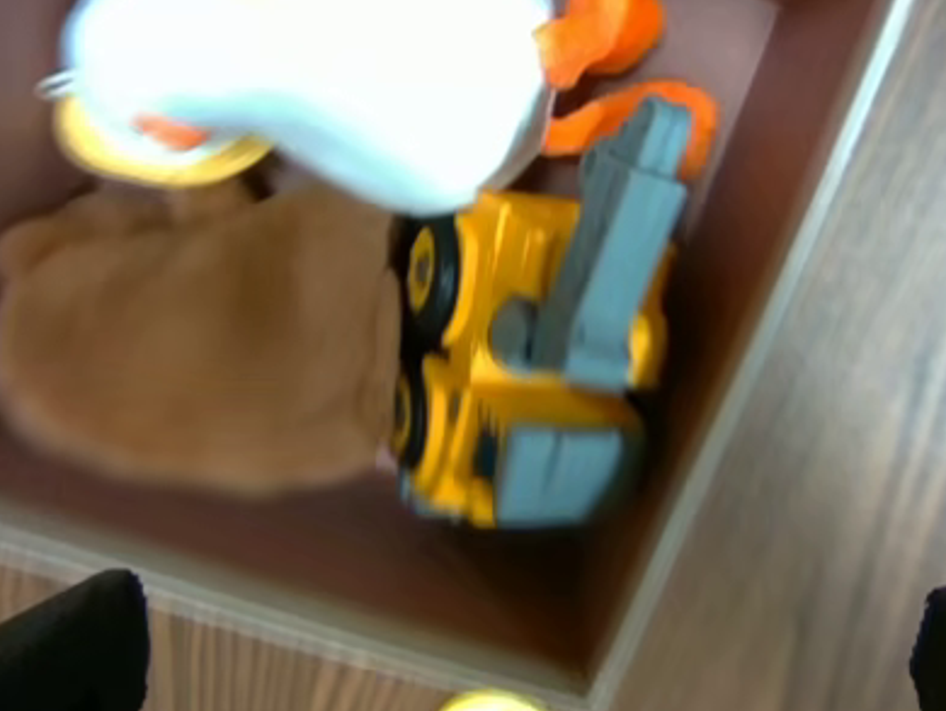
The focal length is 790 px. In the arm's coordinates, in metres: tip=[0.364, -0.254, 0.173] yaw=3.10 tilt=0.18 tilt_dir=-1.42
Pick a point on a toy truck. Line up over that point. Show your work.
Toy truck: at (534, 272)
Spot straight below the gripper: (545, 368)
Error right in the image ≈ -0.004 m
Error up in the image ≈ 0.019 m
Image right, in the arm's axes = (cos(yaw), sin(yaw)) = (cos(3.10), sin(3.10)) = (-0.999, 0.042)
Image up, in the arm's axes = (-sin(yaw), cos(yaw)) = (-0.042, -0.999)
Move = error right * image right + error up * image up = -0.004 * (-0.999, 0.042) + 0.019 * (-0.042, -0.999) = (0.003, -0.019) m
New position = tip + move = (0.364, -0.254) + (0.003, -0.019) = (0.367, -0.273) m
Length of the move = sqrt(0.003^2 + (-0.019)^2) = 0.019 m
Lined up before moving (within 0.02 m)? 0.019 < 0.02, so yes
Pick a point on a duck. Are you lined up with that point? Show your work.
Duck: at (355, 42)
Spot straight below the gripper: (545, 368)
Error right in the image ≈ -0.044 m
Error up in the image ≈ 0.072 m
Image right, in the arm's axes = (cos(yaw), sin(yaw)) = (cos(3.10), sin(3.10)) = (-0.999, 0.042)
Image up, in the arm's axes = (-sin(yaw), cos(yaw)) = (-0.042, -0.999)
Move = error right * image right + error up * image up = -0.044 * (-0.999, 0.042) + 0.072 * (-0.042, -0.999) = (0.041, -0.074) m
New position = tip + move = (0.364, -0.254) + (0.041, -0.074) = (0.405, -0.328) m
Length of the move = sqrt(0.041^2 + (-0.074)^2) = 0.085 m
Lined up (within 0.02 m)? 0.085 >= 0.02, so no
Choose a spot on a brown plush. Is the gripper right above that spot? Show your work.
Brown plush: at (195, 333)
Spot straight below the gripper: (545, 368)
Error right in the image ≈ -0.082 m
Error up in the image ≈ 0.007 m
Image right, in the arm's axes = (cos(yaw), sin(yaw)) = (cos(3.10), sin(3.10)) = (-0.999, 0.042)
Image up, in the arm's axes = (-sin(yaw), cos(yaw)) = (-0.042, -0.999)
Move = error right * image right + error up * image up = -0.082 * (-0.999, 0.042) + 0.007 * (-0.042, -0.999) = (0.082, -0.010) m
New position = tip + move = (0.364, -0.254) + (0.082, -0.010) = (0.446, -0.264) m
Length of the move = sqrt(0.082^2 + (-0.010)^2) = 0.083 m
Lined up (within 0.02 m)? 0.083 >= 0.02, so no
